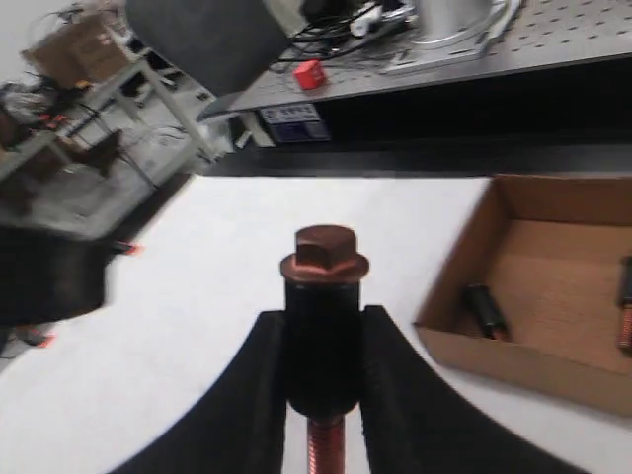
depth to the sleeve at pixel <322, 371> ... 11 centimeters
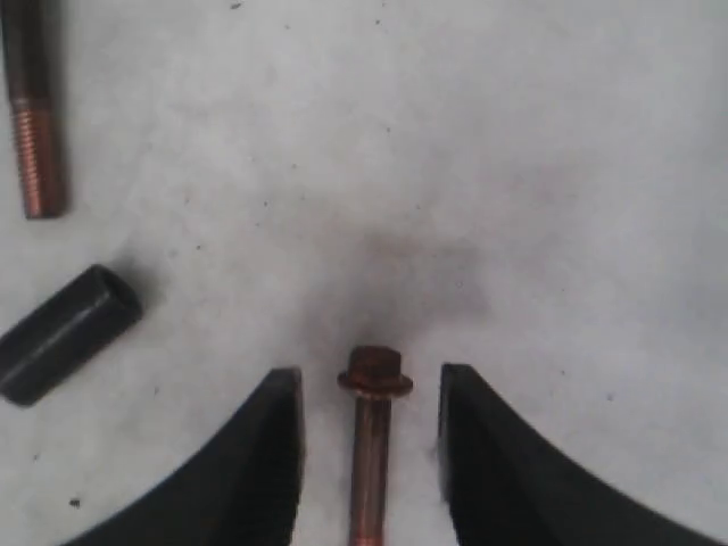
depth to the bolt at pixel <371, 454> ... 15 centimeters
